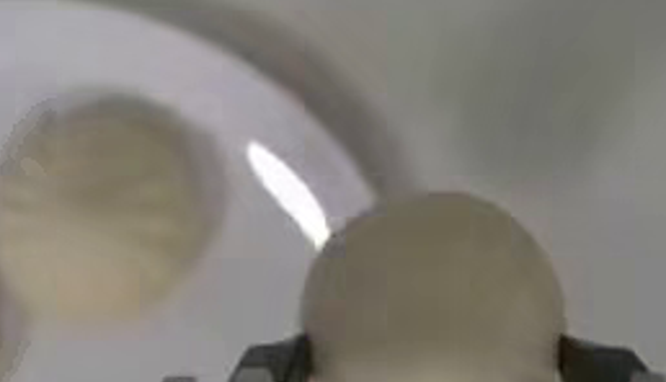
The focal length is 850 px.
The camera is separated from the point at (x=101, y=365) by 0.40 meters.
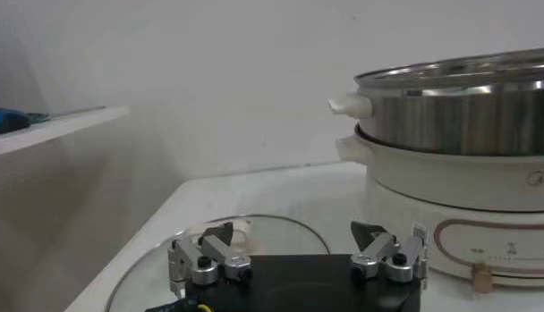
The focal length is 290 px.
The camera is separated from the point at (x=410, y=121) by 0.29 meters.
